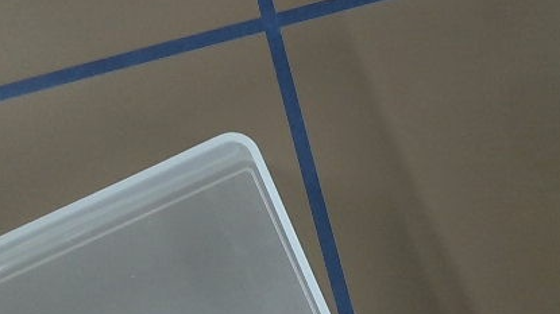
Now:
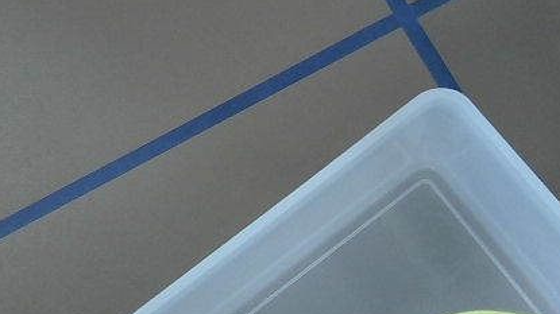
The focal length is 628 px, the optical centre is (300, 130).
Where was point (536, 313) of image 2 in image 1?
[302, 289]
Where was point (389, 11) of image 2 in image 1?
[258, 14]
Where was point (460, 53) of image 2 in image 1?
[307, 68]
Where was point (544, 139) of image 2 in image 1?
[350, 157]
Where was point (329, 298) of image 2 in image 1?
[149, 244]
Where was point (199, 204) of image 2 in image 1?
[59, 143]
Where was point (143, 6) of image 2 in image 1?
out of view
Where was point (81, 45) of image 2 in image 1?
out of view
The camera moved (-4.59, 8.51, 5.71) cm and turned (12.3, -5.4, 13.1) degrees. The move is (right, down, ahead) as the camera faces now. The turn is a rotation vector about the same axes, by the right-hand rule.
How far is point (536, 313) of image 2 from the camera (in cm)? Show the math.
Match in image 1: (302, 289)
Lens distortion: small
Corrected for the turn = (302, 289) rotated by (-12.3, 5.4, -13.1) degrees = (419, 432)
Parallax in y = 432 − 313 = 119 px
Pixels from centre = 432 − 130 = 302 px
Depth = (focal length × move down − pixels from centre × move ahead) ÷ parallax = (628 × 8.51 − 302 × 5.71) ÷ 119 = (5344.28 − 1724.42) ÷ 119 = 3619.86 ÷ 119 = 30.4 cm
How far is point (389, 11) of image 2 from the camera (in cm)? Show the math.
Match in image 1: (258, 14)
Lens distortion: small
Corrected for the turn = (258, 14) rotated by (-12.3, 5.4, -13.1) degrees = (308, 155)
Parallax in y = 155 − 11 = 144 px
Pixels from centre = 155 − 130 = 25 px
Depth = (focal length × move down − pixels from centre × move ahead) ÷ parallax = (628 × 8.51 − 25 × 5.71) ÷ 144 = (5344.28 − 142.75) ÷ 144 = 5201.53 ÷ 144 = 36.1 cm
